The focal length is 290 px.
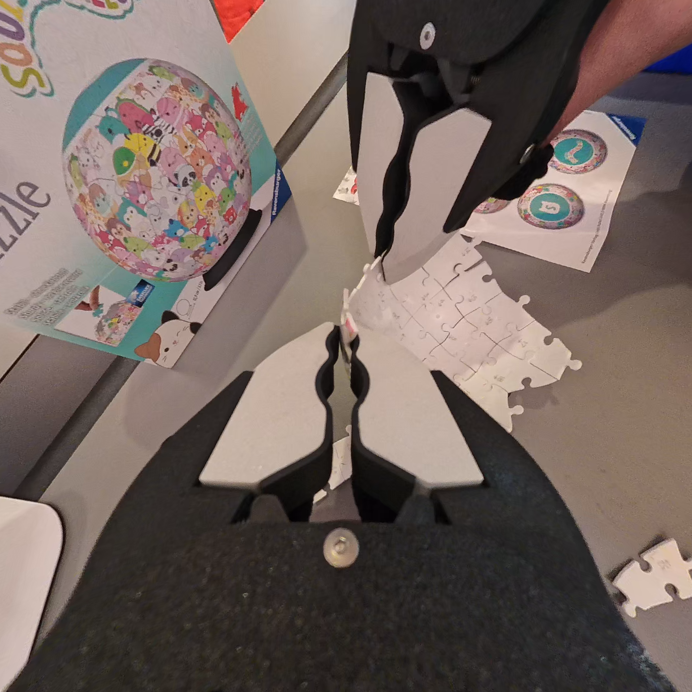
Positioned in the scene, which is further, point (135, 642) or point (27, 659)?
point (27, 659)

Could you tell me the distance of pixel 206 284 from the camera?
0.232 meters

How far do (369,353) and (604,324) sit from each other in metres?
0.190

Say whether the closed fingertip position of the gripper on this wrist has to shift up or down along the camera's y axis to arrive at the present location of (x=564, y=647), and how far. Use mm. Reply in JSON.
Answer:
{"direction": "down", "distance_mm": 50}

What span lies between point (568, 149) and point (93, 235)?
33.9 centimetres

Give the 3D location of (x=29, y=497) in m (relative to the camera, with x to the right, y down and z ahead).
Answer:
(-0.251, 0.120, 0.230)

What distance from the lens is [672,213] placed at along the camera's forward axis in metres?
0.207

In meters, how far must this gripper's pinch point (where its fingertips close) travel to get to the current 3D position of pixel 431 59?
0.111

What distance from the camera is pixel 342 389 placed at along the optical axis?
0.697ft

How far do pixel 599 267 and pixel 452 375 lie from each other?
13.3 cm

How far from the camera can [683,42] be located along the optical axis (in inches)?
3.62

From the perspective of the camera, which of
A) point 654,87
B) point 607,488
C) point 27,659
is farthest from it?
point 654,87

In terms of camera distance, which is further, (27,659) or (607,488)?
(27,659)

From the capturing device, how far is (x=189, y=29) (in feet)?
0.484

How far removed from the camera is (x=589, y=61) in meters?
0.095

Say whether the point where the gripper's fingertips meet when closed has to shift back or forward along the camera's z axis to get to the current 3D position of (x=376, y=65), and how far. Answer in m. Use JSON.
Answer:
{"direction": "back", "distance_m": 0.025}

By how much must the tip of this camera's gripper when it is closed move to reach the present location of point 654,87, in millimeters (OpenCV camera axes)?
(254, -203, 95)

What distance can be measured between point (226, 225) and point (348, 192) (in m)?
0.112

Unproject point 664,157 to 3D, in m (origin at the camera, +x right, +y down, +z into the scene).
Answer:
(0.241, -0.143, 0.220)

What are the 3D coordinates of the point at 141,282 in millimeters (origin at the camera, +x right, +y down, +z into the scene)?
(-131, -40, 186)

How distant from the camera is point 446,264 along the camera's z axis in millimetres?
178

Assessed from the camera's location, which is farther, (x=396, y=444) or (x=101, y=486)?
(x=101, y=486)

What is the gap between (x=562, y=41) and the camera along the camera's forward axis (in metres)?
0.076

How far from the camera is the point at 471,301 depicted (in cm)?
18.3

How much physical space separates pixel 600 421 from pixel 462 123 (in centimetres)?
18.7

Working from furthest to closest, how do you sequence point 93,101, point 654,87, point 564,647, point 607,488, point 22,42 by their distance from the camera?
point 654,87
point 607,488
point 93,101
point 22,42
point 564,647

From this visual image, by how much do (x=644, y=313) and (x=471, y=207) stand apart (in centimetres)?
17.1
